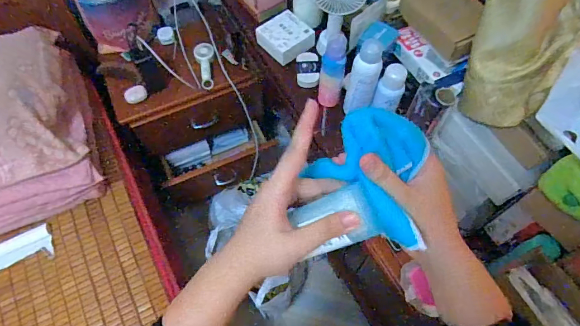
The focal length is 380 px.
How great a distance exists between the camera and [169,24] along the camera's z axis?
1.18 m

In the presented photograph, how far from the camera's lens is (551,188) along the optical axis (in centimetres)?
60.4

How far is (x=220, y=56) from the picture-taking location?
3.776 ft

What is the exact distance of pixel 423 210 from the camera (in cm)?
33.3

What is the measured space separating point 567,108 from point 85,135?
3.219ft

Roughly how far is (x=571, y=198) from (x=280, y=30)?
23.99 inches

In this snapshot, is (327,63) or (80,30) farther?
(80,30)

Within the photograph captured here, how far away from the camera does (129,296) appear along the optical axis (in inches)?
32.97

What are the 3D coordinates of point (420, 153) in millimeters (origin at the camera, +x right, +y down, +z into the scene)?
(109, -8, 325)

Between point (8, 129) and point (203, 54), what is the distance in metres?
0.54

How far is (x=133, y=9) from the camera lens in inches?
44.98

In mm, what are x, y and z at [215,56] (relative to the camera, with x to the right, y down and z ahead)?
(-221, -317, 1144)

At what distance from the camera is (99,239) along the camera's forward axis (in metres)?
0.91

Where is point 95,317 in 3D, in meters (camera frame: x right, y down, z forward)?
(-0.422, 0.335, 0.816)

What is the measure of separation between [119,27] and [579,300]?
1.27 metres

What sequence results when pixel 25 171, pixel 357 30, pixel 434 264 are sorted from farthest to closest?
pixel 25 171 → pixel 357 30 → pixel 434 264

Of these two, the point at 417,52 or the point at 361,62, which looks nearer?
the point at 361,62

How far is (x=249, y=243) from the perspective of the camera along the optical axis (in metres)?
0.30

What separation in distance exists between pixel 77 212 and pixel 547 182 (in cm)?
98.8

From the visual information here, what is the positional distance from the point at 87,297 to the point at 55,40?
2.360 feet

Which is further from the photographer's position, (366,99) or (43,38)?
(43,38)

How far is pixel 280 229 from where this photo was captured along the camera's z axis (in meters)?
0.29

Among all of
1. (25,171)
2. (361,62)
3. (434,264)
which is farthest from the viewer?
(25,171)
